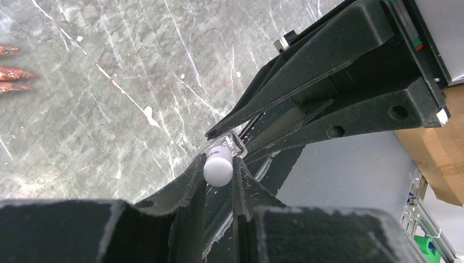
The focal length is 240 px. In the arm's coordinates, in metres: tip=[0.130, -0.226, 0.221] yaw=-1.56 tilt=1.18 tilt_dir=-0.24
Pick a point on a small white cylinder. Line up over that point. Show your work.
Small white cylinder: at (218, 169)
Going straight down, the gripper lands at: (149, 173)
Error right in the image ≈ -0.016 m, ignoring height (the point only appears right of the landing spot because of the viewpoint)
Error up in the image ≈ -0.007 m
Image right, in the arm's axes = (cos(yaw), sin(yaw)) = (cos(-1.56), sin(-1.56)) = (0.011, -1.000)
Image up, in the arm's axes = (-sin(yaw), cos(yaw)) = (1.000, 0.011)
Move = error right * image right + error up * image up = -0.016 * (0.011, -1.000) + (-0.007) * (1.000, 0.011) = (-0.007, 0.016) m
Goal = tip + move = (0.130, -0.226) + (-0.007, 0.016) = (0.123, -0.210) m
Distance to move = sqrt((-0.007)^2 + 0.016^2) = 0.017 m
Already lined up (within 0.02 m)? 0.017 < 0.02, so yes
